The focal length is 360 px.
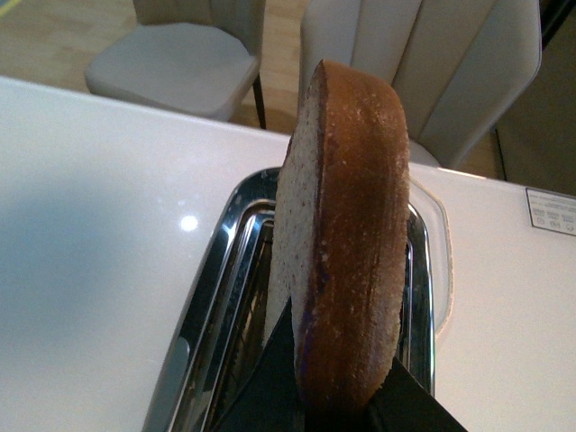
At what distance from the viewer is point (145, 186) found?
49.5cm

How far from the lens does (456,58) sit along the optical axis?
2.667 feet

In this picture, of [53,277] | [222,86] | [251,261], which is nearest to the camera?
[251,261]

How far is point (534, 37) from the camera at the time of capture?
709 mm

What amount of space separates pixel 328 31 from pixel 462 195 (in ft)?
1.529

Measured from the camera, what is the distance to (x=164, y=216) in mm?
471

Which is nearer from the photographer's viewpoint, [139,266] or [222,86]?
[139,266]

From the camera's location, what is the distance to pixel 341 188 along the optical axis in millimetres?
66

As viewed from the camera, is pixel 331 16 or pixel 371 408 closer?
pixel 371 408

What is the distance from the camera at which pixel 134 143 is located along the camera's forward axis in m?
0.535

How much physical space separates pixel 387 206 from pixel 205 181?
0.461m

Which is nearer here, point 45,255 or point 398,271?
point 398,271

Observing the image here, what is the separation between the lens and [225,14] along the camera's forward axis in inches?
45.41

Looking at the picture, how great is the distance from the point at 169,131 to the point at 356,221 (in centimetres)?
54.3

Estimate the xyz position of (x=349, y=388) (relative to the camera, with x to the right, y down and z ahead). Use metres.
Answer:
(0.011, 0.031, 0.063)

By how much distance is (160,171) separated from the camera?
1.675 feet

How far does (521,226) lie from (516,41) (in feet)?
1.440

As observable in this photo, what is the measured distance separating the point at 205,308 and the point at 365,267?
17.1cm

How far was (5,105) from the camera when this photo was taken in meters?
0.559

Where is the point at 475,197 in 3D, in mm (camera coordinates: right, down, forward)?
(278, -27, 530)

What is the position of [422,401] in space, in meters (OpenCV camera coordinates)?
(0.023, 0.032, 0.060)

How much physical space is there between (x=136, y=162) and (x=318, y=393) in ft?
1.699

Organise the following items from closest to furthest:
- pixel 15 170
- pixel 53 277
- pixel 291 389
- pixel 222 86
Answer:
pixel 291 389 < pixel 53 277 < pixel 15 170 < pixel 222 86
